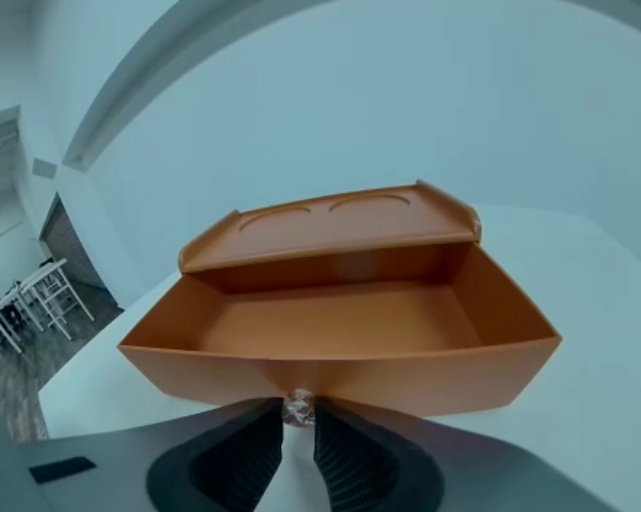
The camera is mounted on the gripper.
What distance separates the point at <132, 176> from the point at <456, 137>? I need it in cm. 152.4 cm
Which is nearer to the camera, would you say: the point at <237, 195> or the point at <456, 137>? the point at <456, 137>
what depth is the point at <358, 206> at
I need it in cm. 21.6 cm
